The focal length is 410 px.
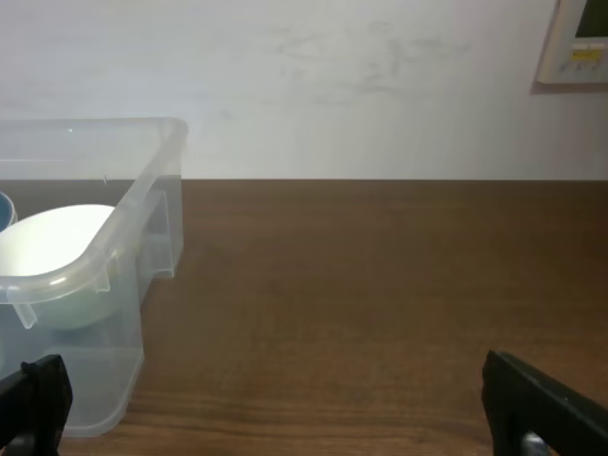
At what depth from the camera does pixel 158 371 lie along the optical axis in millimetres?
301

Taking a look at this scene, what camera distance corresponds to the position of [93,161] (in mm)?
413

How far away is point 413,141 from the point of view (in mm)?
599

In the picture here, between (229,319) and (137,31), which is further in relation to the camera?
(137,31)

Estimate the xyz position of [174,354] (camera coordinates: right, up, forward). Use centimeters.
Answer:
(-10.3, -10.0, 31.7)

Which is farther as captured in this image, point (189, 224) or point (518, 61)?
point (518, 61)

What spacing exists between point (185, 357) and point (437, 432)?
0.608 ft

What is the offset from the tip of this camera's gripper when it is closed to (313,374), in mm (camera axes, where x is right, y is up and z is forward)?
(15, -74, 213)

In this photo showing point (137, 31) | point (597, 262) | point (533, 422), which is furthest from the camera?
point (137, 31)

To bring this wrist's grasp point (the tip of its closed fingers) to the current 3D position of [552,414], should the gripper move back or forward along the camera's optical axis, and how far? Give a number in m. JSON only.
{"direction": "back", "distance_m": 0.022}

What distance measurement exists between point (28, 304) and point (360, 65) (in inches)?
18.90

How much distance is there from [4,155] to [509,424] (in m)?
0.494

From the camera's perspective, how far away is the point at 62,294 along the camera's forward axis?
19.8cm

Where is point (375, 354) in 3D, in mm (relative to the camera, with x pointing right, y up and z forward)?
(55, -98, 327)

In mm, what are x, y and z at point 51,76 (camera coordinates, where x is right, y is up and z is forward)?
(-351, 211, 536)

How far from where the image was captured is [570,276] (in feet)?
1.401

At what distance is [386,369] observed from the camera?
31.5 cm

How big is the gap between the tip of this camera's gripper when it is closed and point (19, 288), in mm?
161

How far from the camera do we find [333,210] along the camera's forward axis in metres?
0.536

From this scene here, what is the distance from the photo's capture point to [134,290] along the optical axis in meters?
0.282

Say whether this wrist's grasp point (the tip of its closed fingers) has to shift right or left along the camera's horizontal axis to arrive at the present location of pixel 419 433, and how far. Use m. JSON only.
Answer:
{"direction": "right", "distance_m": 0.083}

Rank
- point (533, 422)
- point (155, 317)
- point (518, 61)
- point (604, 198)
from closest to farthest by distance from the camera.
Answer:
point (533, 422) → point (155, 317) → point (518, 61) → point (604, 198)

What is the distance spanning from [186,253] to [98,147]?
0.144m

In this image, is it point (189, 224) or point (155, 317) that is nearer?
point (155, 317)

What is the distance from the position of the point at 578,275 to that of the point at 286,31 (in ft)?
1.404

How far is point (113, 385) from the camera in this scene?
0.252m

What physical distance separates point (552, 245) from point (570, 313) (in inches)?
4.78
